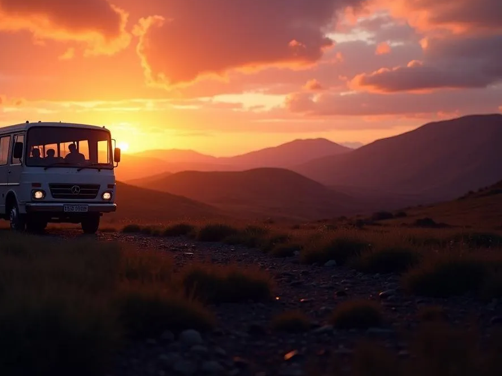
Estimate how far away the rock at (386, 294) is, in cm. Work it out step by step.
Opposite edges: (378, 296), (395, 293)
Physical span ≈ 24.3 cm
Span in the image = √((395 − 378)² + (296 − 293)²) = 17 px
Focal length ≈ 630 px
Distance from the camera = focal length × physical span / span in the image = 630 × 24.3 / 17 = 900.5 cm
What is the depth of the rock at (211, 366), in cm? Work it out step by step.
Opposite edges: (202, 366), (224, 368)
Physical span ≈ 19.4 cm
Span in the image = √((224 − 202)² + (368 − 366)²) = 22 px
Distance from the camera = focal length × physical span / span in the image = 630 × 19.4 / 22 = 555.5 cm
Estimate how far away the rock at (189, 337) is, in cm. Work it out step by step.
Opposite edges: (179, 337), (202, 337)
Physical span ≈ 23.3 cm
Span in the image = 202 − 179 = 23 px
Distance from the camera = focal length × physical span / span in the image = 630 × 23.3 / 23 = 638.2 cm
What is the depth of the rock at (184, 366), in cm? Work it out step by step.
Opposite edges: (173, 364), (196, 369)
Physical span ≈ 20.5 cm
Span in the image = √((196 − 173)² + (369 − 364)²) = 24 px
Distance from the camera = focal length × physical span / span in the image = 630 × 20.5 / 24 = 538.1 cm
